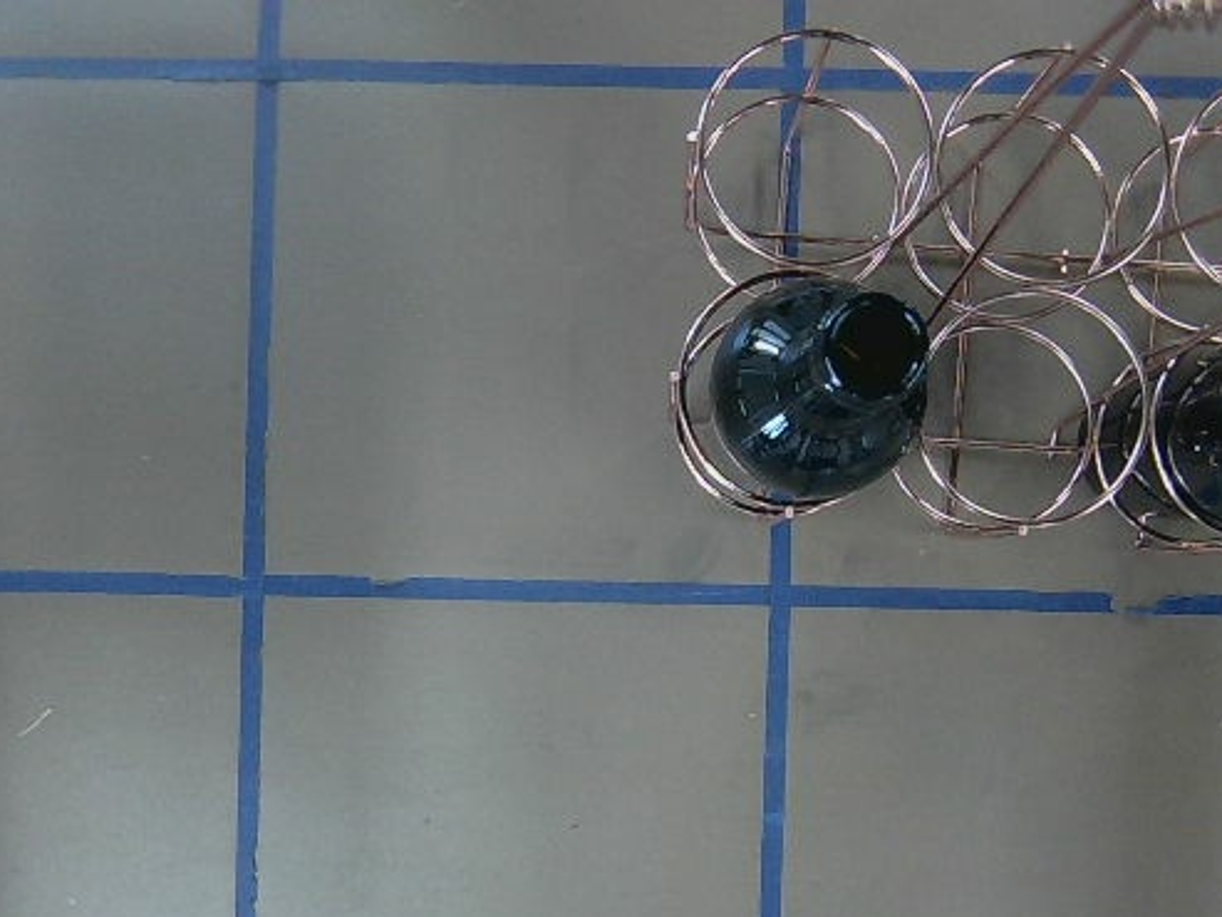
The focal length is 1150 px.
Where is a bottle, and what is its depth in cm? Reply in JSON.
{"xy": [819, 370], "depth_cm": 28.2}
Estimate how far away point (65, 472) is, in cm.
53.2
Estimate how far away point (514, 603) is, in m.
0.533
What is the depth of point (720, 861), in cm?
53.5
